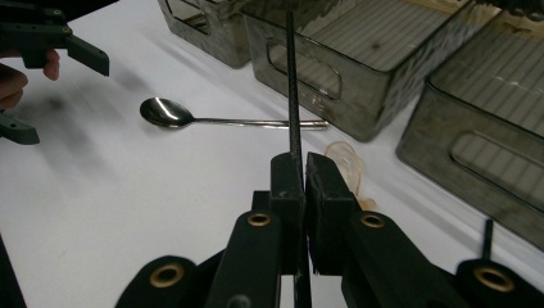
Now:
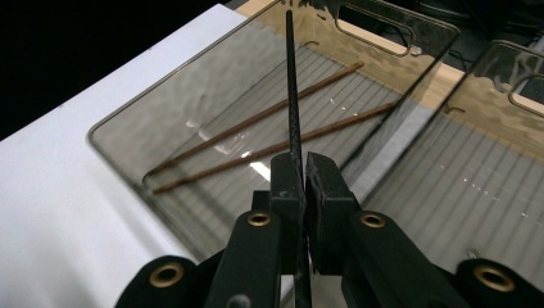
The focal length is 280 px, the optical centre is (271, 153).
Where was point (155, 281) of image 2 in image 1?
on the gripper
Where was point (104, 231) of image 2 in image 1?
[146, 50]
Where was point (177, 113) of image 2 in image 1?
out of view
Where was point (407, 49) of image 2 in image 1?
out of view
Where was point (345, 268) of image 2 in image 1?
on the gripper
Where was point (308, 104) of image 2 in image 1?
out of view
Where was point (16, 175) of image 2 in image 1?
[88, 32]
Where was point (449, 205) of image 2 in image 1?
[367, 29]
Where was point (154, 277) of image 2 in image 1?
on the gripper
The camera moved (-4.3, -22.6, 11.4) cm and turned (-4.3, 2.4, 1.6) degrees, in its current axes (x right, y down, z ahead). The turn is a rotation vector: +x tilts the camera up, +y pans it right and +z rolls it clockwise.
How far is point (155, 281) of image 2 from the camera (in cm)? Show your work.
Same point in image 1: it moves with the camera, so can't triangulate
Depth by eye ≈ 5.4 cm
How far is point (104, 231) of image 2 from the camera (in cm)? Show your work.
Same point in image 1: (146, 50)
Lens distortion: small
Without the rotation = (146, 50) rotated by (4.3, -2.4, -1.6) degrees = (124, 27)
Disparity in y = 27 − 231 = -204 px
Pixels from centre = 27 − 153 = -126 px
Depth = (focal length × move down − pixels from centre × move ahead) / disparity = (280 × (-22.6) − (-126) × 11.4) / (-204) = (-6328 − (-1436.4)) / (-204) = -4891.6 / (-204) = 24.0 cm
